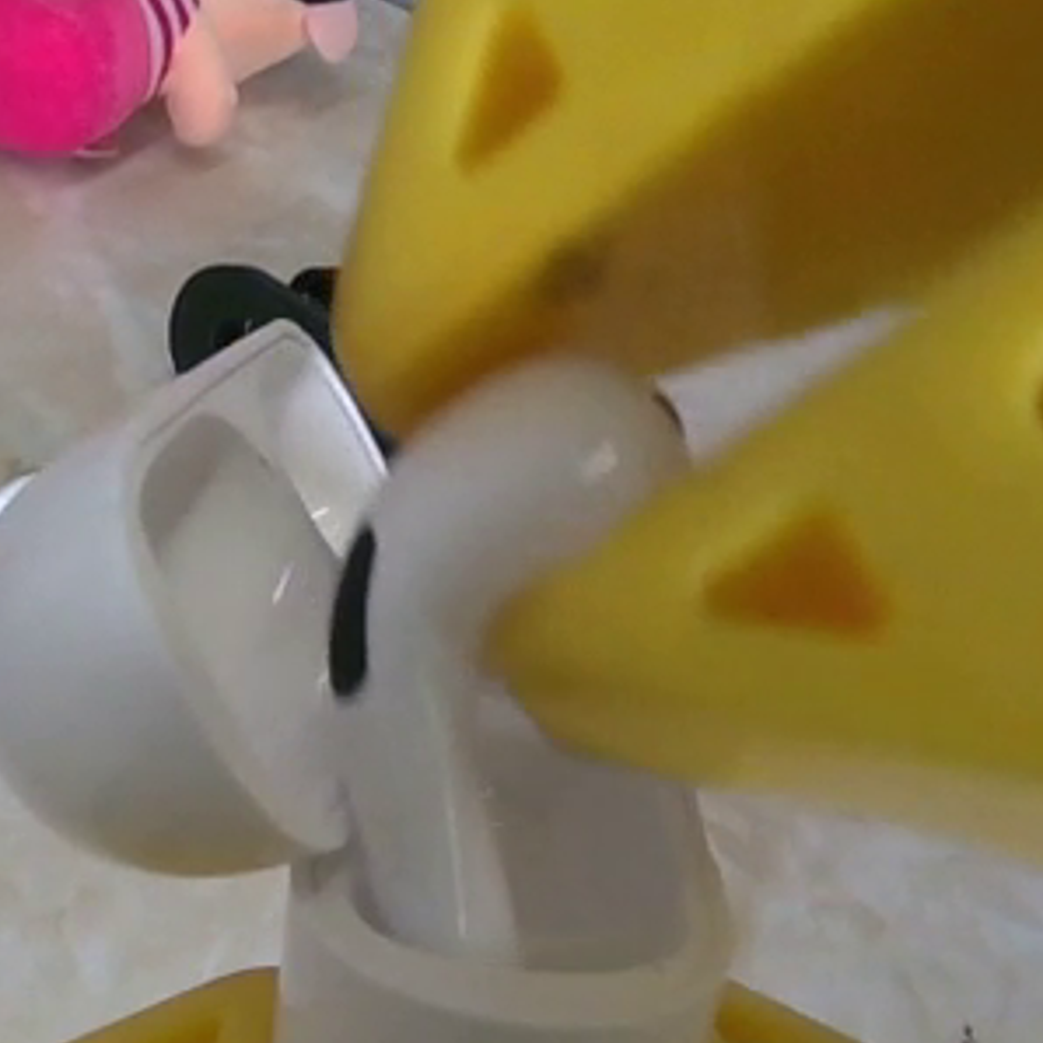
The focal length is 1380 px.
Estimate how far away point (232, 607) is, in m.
0.07
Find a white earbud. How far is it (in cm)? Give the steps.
Location: (551, 453)
Opposite edges: (372, 919), (569, 358)
Apparent size = √((569 − 372)² + (919 − 358)²) = 595 px
Real size ≈ 2.7 cm
Depth = focal length × real size ÷ apparent size = 1380 × 2.7 ÷ 595 = 6.3 cm
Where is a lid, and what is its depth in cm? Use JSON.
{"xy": [145, 621], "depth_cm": 5.5}
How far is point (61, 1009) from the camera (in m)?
0.23
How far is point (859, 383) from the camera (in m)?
0.05
